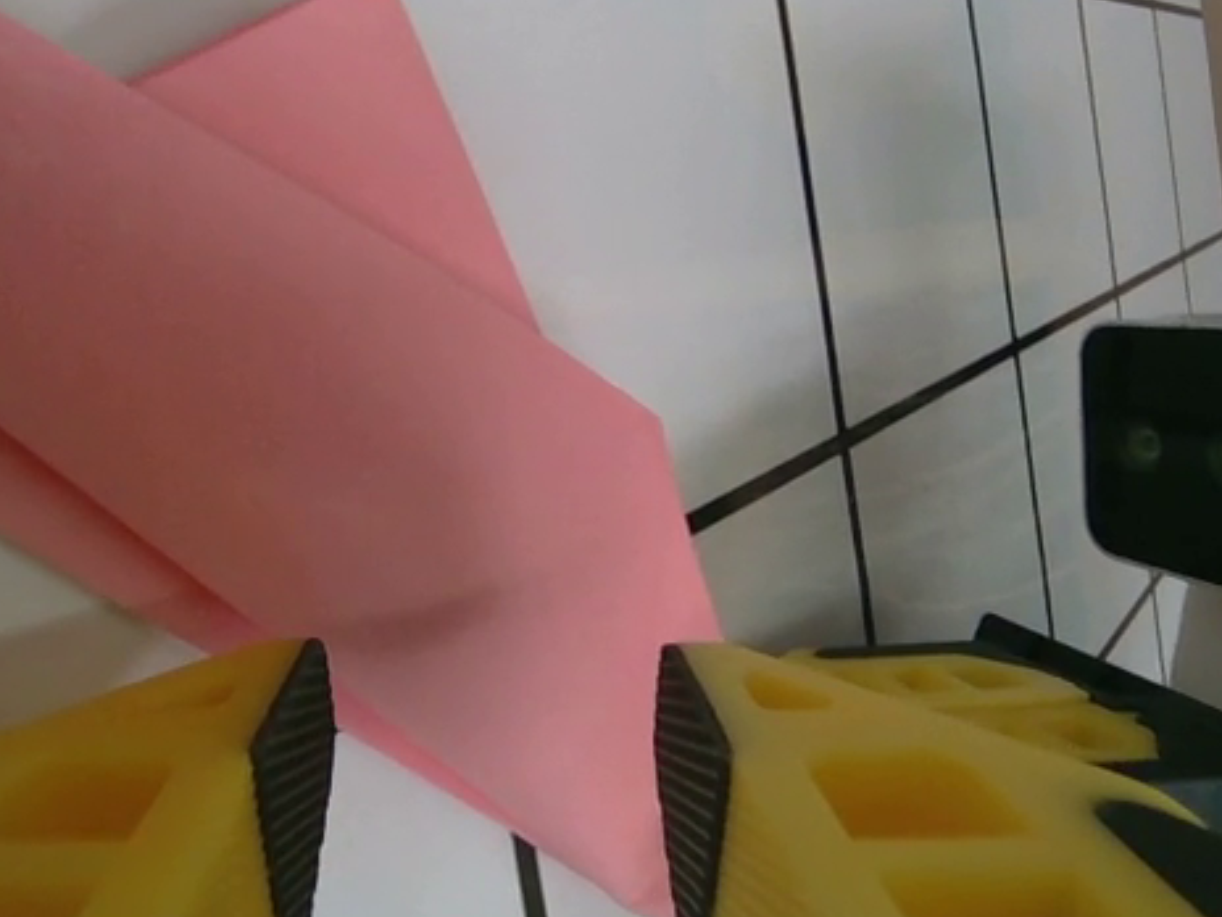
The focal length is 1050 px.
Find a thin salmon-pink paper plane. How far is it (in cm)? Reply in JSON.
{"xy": [201, 335], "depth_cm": 9.9}
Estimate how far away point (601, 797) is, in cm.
12.8
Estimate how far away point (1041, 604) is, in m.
0.274
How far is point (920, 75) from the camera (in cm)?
24.1
